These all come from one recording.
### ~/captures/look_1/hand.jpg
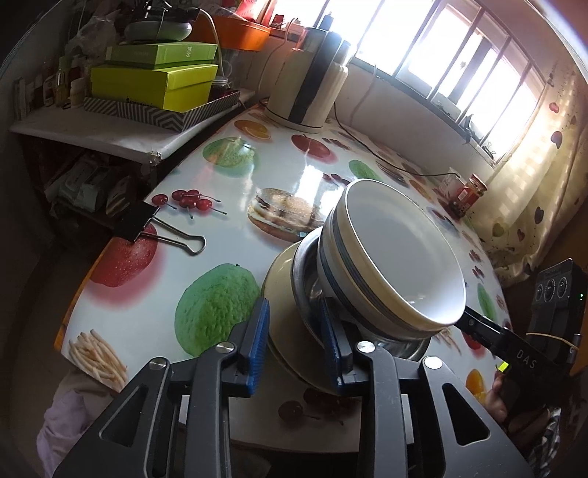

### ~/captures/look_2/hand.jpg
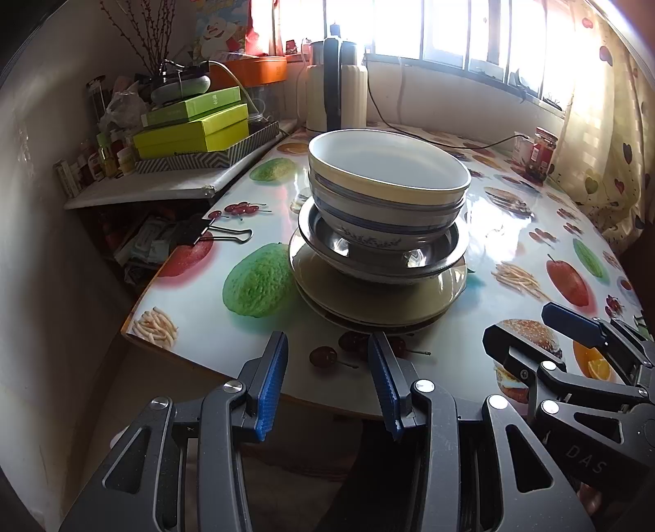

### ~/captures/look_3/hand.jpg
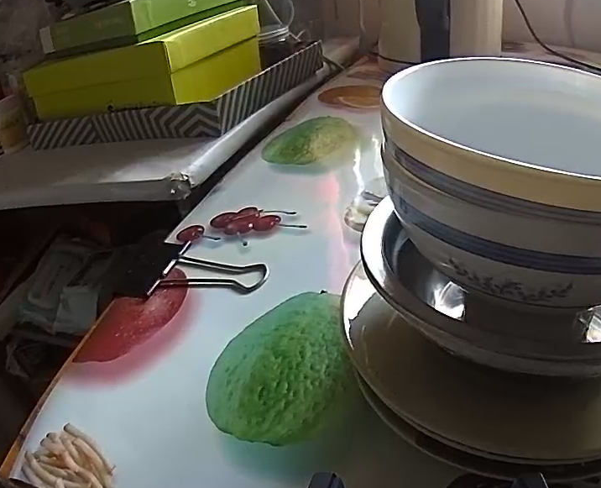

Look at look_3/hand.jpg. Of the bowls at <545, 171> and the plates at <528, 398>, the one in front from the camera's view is the bowls.
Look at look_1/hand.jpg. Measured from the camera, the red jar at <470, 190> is 48.0 centimeters away.
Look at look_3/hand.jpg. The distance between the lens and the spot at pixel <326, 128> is 44.0 centimeters.
